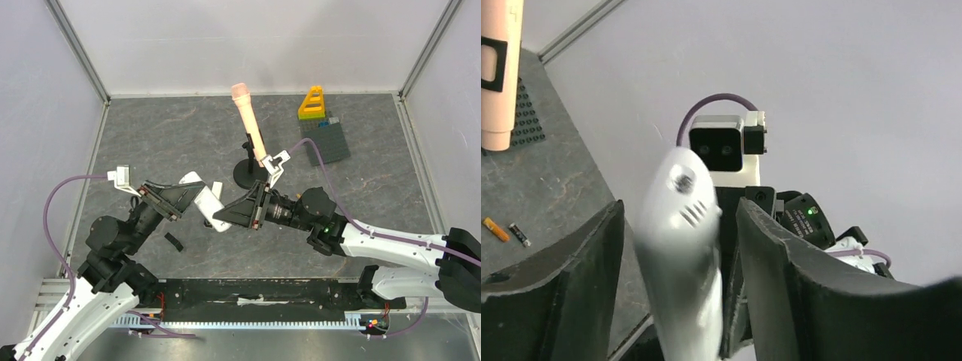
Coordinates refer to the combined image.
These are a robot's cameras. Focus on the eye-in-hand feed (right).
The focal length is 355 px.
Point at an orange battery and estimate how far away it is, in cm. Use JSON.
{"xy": [496, 230], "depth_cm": 49.1}
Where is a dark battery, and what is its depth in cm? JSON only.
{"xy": [520, 234], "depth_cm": 52.6}
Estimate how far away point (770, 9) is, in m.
0.85
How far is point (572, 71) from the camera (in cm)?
98.4
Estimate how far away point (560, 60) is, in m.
0.99
